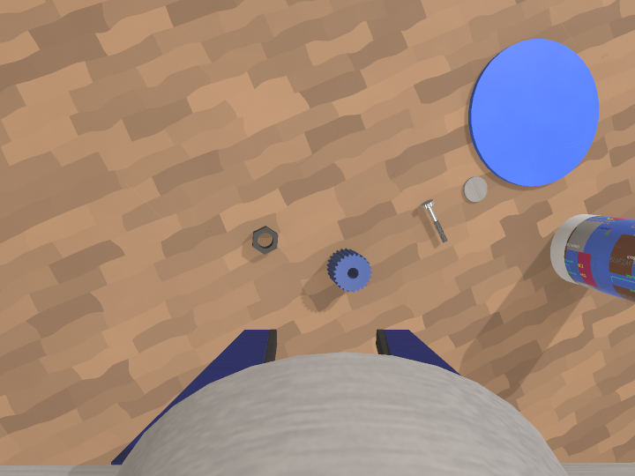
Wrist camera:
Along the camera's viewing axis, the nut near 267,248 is 11.5 inches out.
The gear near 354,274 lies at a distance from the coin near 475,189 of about 4.4 inches.
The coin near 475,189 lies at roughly 12.7 inches from the camera.
